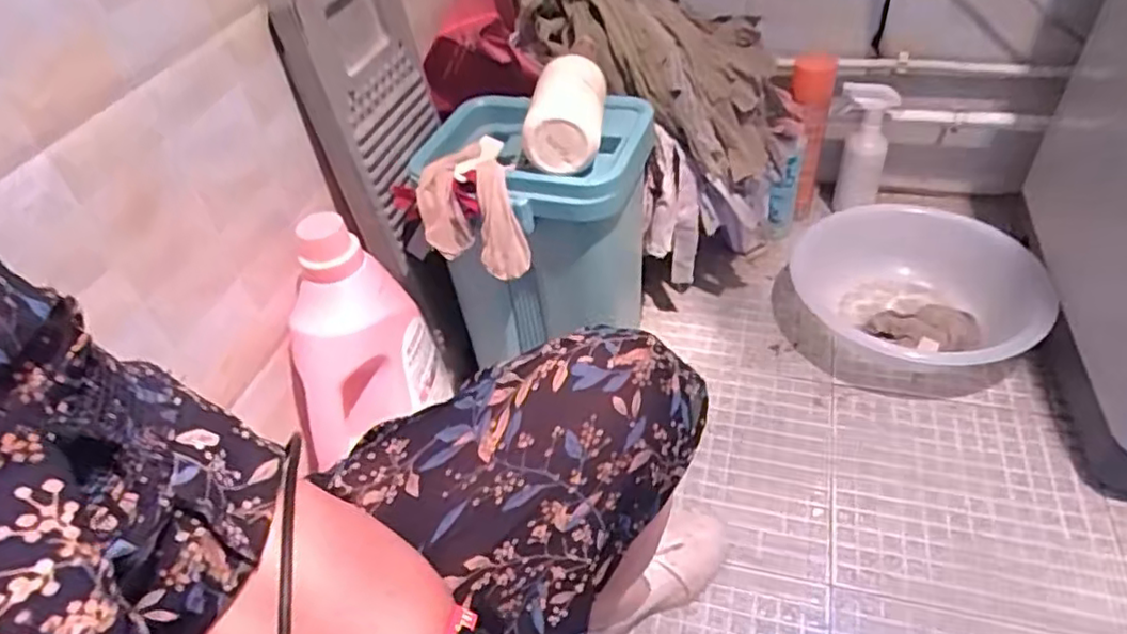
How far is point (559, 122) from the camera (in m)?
0.687
